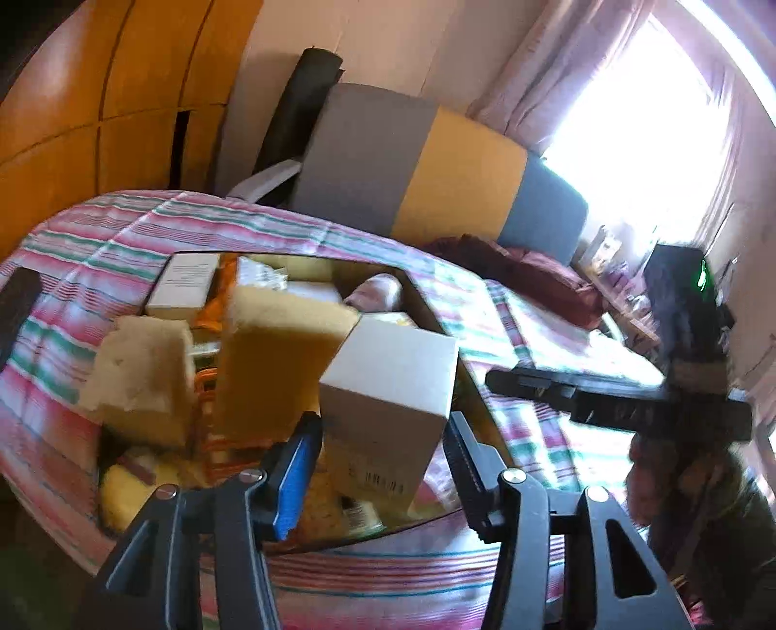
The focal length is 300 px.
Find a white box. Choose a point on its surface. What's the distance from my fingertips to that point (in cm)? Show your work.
Where the fingertips would meet: at (380, 416), depth ≈ 13.1 cm
White box: at (388, 402), depth ≈ 9.7 cm
Forward = object depth − fingertip depth = 9.7 − 13.1 = -3.4 cm
Right of the fingertips ≈ 0.3 cm
Down from the fingertips ≈ -1.4 cm
Straight-line distance = √(forward² + right² + down²) = √((-3.4)² + 0.3² + (-1.4)²) = 3.7 cm
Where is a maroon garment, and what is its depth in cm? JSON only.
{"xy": [509, 271], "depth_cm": 63.3}
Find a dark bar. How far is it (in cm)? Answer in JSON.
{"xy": [616, 402], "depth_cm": 10.0}
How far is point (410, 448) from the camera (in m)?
0.109
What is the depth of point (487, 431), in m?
0.220
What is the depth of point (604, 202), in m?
1.130
